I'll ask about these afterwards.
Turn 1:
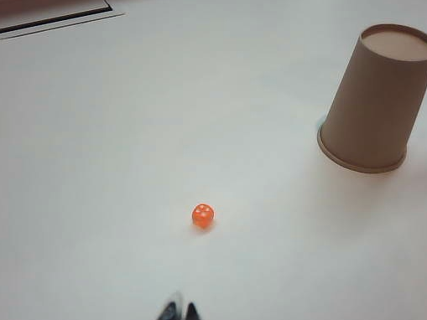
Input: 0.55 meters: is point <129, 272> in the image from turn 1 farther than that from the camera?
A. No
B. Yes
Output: A
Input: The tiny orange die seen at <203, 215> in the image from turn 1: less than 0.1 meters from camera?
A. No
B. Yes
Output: A
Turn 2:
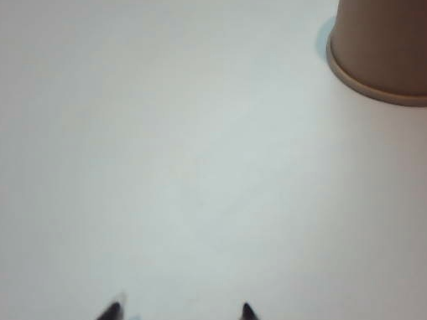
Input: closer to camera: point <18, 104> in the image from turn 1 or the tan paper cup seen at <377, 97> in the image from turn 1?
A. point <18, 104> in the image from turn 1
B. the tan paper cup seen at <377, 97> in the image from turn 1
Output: B
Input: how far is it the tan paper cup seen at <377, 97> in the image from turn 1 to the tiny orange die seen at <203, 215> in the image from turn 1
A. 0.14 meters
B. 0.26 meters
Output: A
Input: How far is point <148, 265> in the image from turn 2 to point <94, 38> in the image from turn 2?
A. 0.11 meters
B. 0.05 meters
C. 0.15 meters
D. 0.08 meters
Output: C
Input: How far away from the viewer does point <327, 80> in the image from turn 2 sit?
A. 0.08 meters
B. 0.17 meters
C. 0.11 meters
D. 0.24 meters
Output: B
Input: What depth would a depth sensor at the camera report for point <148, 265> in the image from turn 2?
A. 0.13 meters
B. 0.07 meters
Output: A
